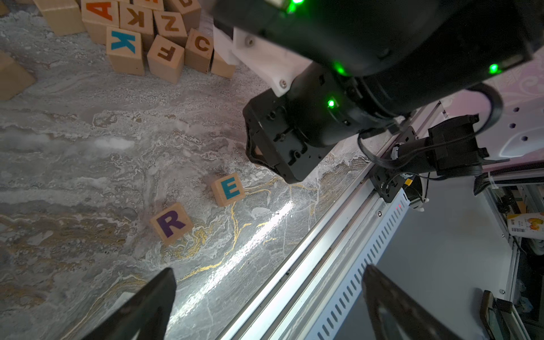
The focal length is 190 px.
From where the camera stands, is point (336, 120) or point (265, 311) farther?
point (265, 311)

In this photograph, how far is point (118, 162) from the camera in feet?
0.659

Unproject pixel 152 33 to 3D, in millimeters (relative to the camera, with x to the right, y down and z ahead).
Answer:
(-129, -137, 209)

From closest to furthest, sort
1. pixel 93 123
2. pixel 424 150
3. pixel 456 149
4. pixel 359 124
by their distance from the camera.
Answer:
pixel 359 124, pixel 93 123, pixel 456 149, pixel 424 150

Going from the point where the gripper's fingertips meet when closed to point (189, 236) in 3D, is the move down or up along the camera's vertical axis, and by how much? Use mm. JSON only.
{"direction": "down", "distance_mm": 24}

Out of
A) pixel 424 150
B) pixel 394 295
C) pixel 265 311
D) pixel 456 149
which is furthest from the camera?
pixel 424 150

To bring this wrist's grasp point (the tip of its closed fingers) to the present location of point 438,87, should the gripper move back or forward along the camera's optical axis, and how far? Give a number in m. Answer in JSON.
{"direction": "back", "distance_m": 0.017}

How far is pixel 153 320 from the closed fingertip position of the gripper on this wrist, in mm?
52

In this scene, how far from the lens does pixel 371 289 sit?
8.7cm

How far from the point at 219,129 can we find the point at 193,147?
40 mm

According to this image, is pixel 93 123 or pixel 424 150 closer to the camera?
pixel 93 123

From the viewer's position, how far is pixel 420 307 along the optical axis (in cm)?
6.7

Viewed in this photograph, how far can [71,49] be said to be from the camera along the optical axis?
0.653ft

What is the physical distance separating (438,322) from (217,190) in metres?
0.189

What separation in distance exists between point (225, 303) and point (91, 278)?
133 millimetres

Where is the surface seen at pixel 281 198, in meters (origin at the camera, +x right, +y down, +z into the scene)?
(0.016, 0.043, 0.278)

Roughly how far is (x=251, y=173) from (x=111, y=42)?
19.7cm

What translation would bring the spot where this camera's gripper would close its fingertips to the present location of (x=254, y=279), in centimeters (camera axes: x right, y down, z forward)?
(-1.9, 8.3, 14.7)

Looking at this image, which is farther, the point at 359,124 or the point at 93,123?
the point at 93,123

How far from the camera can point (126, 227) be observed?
0.639ft

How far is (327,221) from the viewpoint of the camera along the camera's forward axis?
30.8 cm

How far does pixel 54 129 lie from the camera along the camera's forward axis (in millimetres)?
183

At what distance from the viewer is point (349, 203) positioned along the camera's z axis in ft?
1.102

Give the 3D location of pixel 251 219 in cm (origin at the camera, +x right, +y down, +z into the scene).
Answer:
(-2.5, 6.5, 25.3)

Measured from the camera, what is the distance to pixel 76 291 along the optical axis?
171 millimetres

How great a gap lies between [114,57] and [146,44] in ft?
0.131

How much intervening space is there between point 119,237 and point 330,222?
277mm
